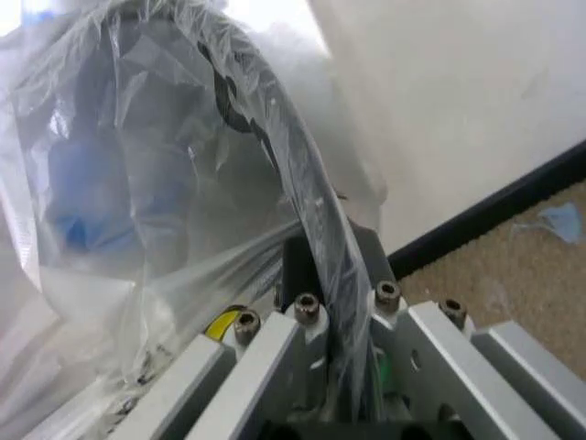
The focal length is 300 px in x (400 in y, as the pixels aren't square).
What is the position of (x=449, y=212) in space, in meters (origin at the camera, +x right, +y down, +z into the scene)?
(0.252, -0.015, 0.471)

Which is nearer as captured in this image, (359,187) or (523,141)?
(359,187)

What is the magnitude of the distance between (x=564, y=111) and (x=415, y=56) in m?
0.223

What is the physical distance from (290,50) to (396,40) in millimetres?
156

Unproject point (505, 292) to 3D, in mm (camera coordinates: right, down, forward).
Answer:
(309, 73, 422)

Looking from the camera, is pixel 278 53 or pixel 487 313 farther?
pixel 487 313

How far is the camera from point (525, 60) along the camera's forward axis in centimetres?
35.6

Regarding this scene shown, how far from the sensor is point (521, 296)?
0.409 meters

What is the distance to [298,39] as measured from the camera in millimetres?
250

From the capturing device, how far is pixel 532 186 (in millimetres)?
441

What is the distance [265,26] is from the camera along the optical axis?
0.833 ft

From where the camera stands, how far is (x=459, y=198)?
458 mm

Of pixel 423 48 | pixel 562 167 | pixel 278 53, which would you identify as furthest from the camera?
pixel 562 167

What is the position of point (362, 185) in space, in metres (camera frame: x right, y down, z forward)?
(0.070, -0.029, 0.293)

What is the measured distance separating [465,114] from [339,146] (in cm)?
22.1

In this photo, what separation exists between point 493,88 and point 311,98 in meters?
0.264

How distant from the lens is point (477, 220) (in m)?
0.472

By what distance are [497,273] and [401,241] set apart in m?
0.140

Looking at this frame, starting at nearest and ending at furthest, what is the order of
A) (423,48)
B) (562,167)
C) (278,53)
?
(278,53) < (423,48) < (562,167)

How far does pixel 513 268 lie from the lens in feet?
1.416

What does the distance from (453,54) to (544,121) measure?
0.162 meters

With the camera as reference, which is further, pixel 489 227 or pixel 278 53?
pixel 489 227

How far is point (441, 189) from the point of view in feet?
1.467
